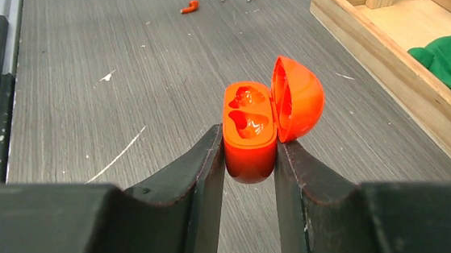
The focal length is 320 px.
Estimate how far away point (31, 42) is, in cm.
41.9
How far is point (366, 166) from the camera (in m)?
0.308
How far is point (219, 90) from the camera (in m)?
0.372
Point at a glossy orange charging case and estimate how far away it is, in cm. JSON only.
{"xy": [260, 114], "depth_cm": 12.6}
